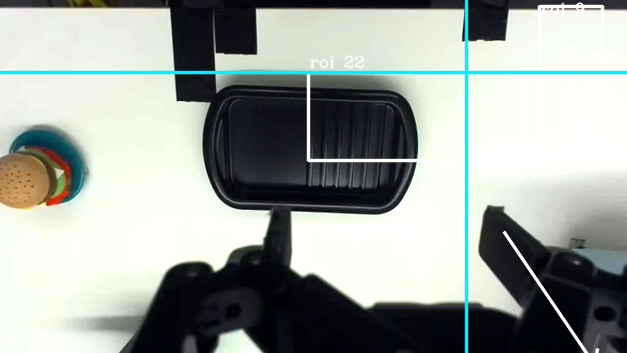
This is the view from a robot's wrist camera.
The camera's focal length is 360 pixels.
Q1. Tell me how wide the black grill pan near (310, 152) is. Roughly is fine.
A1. About 0.15 m, judging by the image.

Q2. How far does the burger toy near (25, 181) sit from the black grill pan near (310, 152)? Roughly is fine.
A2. About 0.34 m.

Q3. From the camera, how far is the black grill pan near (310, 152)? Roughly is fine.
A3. Maybe 0.46 m.

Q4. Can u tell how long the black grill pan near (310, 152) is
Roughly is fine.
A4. About 0.26 m.

